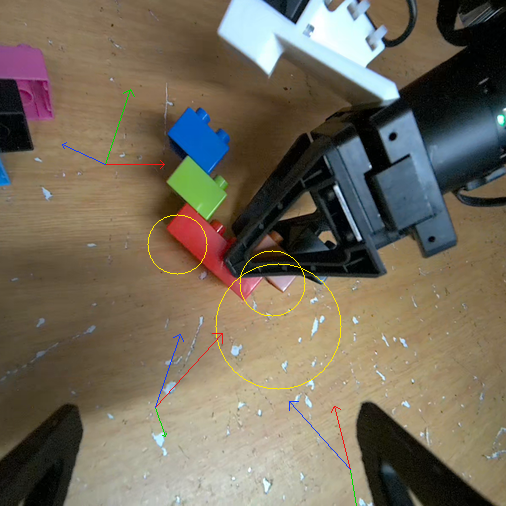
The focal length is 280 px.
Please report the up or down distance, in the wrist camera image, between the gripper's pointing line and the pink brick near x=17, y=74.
up 10.0 cm
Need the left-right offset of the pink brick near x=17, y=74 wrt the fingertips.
left 10.3 cm
